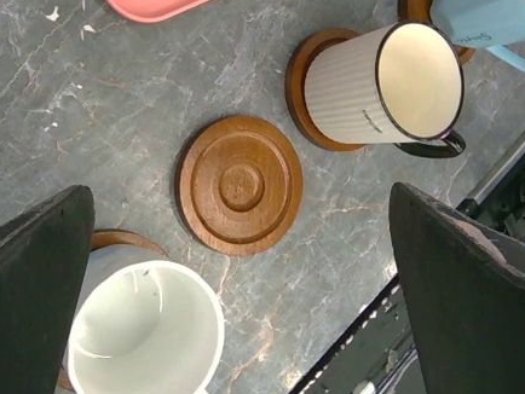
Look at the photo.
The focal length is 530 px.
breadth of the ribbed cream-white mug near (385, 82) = 8.3 cm
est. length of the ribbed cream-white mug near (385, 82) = 12.1 cm
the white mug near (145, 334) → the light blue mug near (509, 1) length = 38.8 cm
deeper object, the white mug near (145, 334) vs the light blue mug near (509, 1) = The light blue mug
